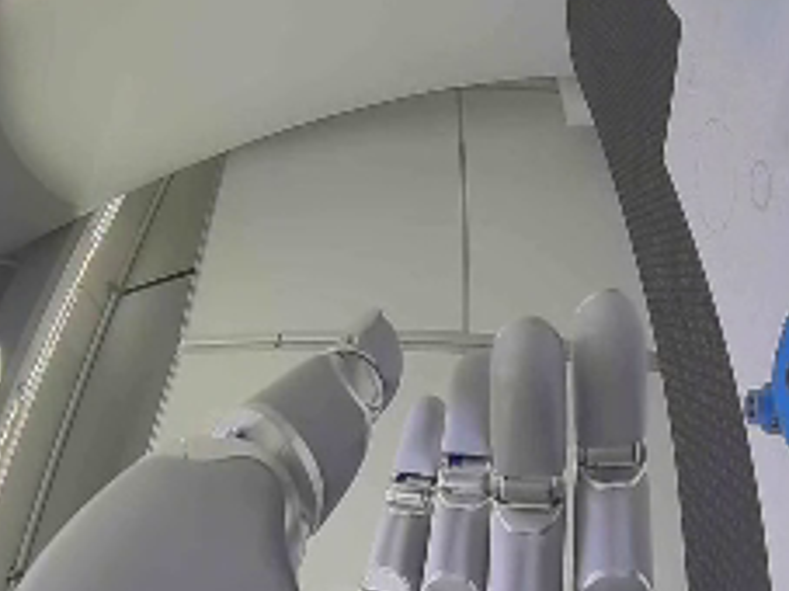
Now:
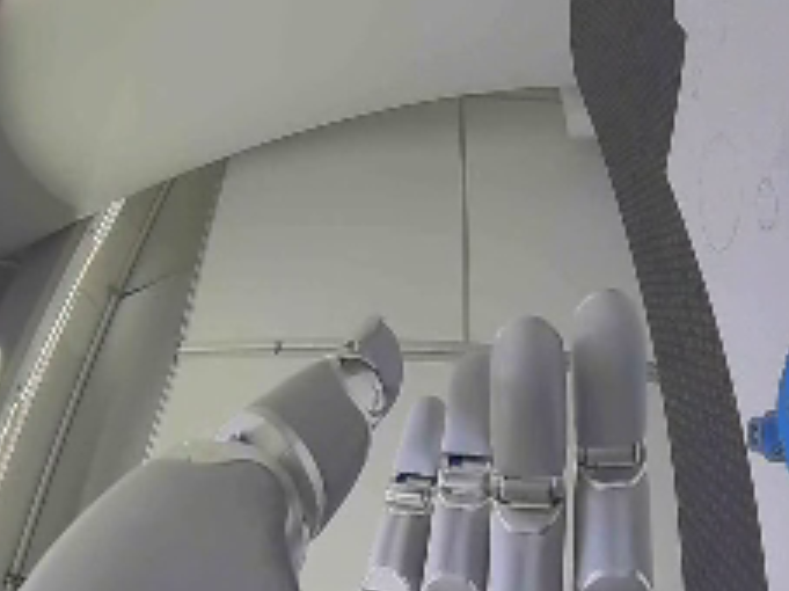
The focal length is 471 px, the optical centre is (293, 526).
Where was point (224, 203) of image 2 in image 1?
[223, 198]
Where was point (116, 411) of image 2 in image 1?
[118, 408]
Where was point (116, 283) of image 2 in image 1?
[116, 280]
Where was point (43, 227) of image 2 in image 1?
[42, 225]
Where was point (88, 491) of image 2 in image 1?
[91, 488]
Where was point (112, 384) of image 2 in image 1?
[114, 380]
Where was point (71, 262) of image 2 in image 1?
[70, 259]
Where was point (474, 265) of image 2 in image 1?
[474, 256]
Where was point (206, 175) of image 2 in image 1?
[205, 170]
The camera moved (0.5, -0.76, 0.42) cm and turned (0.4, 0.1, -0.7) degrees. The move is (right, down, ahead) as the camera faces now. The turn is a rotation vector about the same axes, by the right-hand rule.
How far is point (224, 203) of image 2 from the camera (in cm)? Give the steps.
Match in image 1: (223, 198)
Lens distortion: too large to triangulate
Estimated depth ~ 145.3 cm
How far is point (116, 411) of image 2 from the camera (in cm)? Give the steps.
Match in image 1: (118, 408)
Lens distortion: too large to triangulate
Estimated depth ~ 162.0 cm
